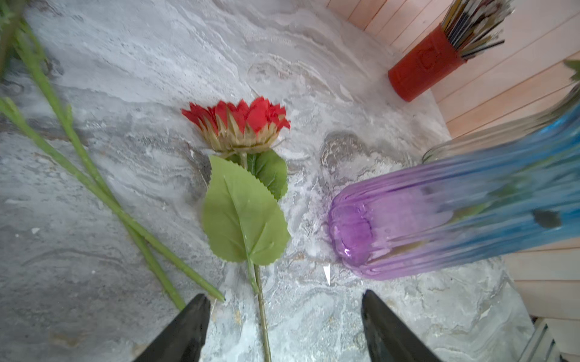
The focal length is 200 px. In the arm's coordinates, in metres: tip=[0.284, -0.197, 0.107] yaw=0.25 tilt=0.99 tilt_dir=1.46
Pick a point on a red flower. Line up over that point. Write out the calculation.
Red flower: at (242, 122)
Going straight down, the gripper lands at: (227, 296)
Offset right in the image ≈ -0.019 m (measured in the arm's xy plane; from this camera angle, the point appears right of the landing spot)
Offset up in the image ≈ 0.116 m
Image right, in the arm's axes = (cos(yaw), sin(yaw)) = (cos(0.25), sin(0.25)) = (0.969, 0.247)
Image up, in the arm's axes = (-sin(yaw), cos(yaw)) = (-0.247, 0.969)
Move = offset right * image right + offset up * image up = -0.019 * (0.969, 0.247) + 0.116 * (-0.247, 0.969) = (-0.047, 0.108) m
New position = tip + move = (0.284, -0.197) + (-0.047, 0.108) = (0.237, -0.089) m
Distance to move = sqrt((-0.047)^2 + 0.108^2) = 0.118 m
Lined up before moving (within 0.02 m)? 0.118 >= 0.02, so no
